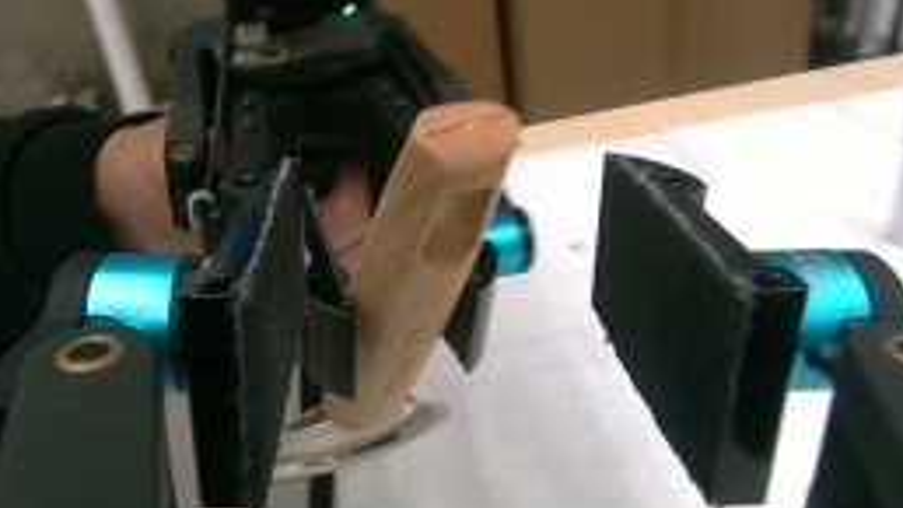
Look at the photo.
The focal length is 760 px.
Q: Width of the wooden handle at (421, 239) please. Report lengths in inches. Return JSON.
A: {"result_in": 0.7}
